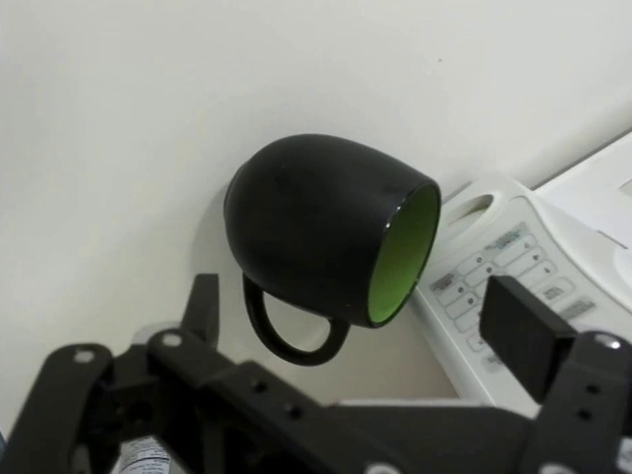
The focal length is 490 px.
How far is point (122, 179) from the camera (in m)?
0.34
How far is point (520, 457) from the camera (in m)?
0.07
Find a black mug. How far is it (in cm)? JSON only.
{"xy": [331, 208], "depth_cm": 24.4}
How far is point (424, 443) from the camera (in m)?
0.09
